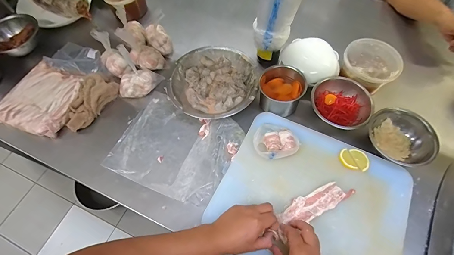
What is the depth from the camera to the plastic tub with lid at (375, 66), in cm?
70.1
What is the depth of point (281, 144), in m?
0.59
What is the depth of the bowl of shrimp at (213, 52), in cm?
71.6
